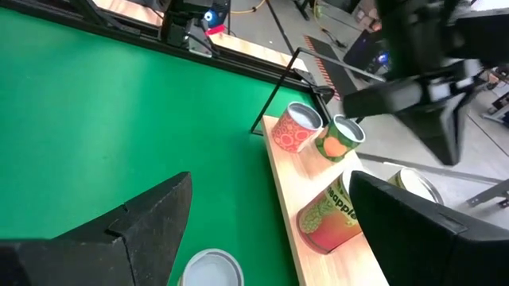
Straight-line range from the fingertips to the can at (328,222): 21.7 cm.
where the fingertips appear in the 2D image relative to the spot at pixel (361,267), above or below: Above.
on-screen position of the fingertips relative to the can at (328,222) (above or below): Above.
